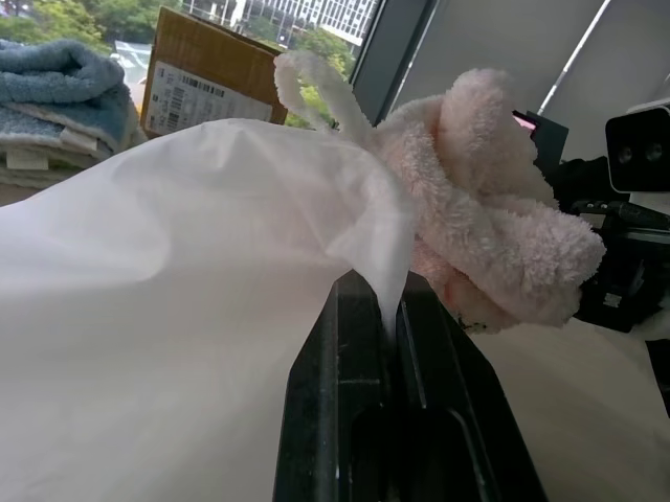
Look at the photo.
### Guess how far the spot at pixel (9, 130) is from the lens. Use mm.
339 mm.

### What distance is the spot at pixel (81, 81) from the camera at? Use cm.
36.9 cm.

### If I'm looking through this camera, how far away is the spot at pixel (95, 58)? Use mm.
374 mm.

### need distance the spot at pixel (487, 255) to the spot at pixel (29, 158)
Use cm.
39.9 cm.

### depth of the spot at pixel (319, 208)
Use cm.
10.7 cm.

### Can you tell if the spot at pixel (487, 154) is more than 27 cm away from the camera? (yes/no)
No.

